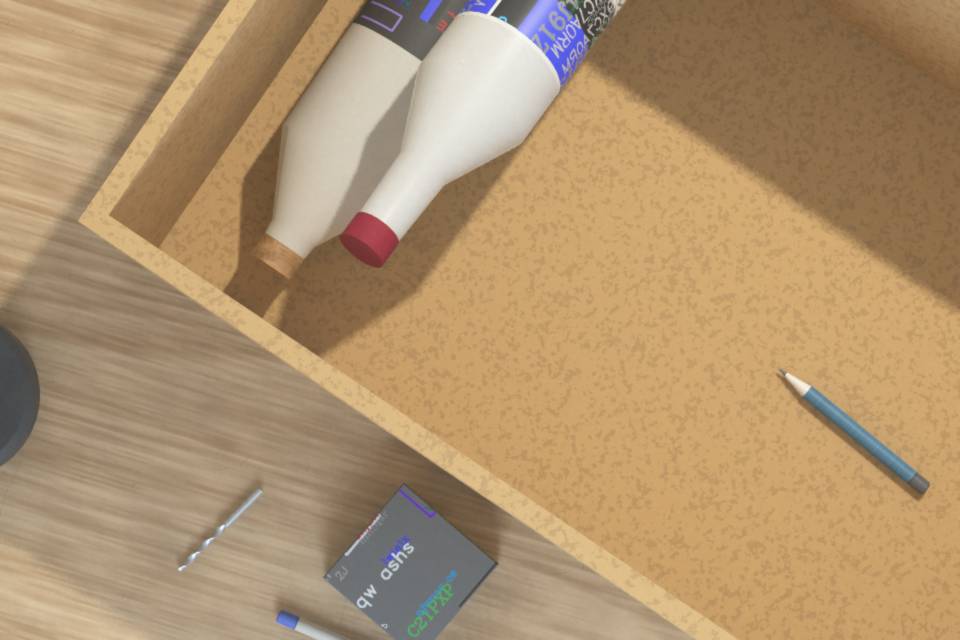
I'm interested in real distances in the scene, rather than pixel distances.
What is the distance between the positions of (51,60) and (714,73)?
1.417ft

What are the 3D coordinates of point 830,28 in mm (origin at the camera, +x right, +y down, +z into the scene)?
(228, -190, 1687)

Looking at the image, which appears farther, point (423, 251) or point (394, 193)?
point (423, 251)

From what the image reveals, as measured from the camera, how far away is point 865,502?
5.463 ft

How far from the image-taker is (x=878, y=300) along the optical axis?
1.674m

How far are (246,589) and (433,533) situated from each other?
0.424ft

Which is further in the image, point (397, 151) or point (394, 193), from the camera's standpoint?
point (397, 151)

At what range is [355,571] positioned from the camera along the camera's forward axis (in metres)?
1.635

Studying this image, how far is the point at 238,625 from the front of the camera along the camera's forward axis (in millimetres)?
1662

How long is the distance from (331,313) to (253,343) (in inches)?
2.13

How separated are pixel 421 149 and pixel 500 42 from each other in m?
0.078

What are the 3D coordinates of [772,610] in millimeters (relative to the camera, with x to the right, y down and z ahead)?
(188, 186, 1660)

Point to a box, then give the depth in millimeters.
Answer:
[410, 569], 1635 millimeters

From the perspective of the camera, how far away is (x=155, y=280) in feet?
5.502

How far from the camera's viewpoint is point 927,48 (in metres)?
1.623

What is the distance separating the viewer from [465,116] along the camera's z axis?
1.497 meters

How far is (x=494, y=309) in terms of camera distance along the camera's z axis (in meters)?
1.673
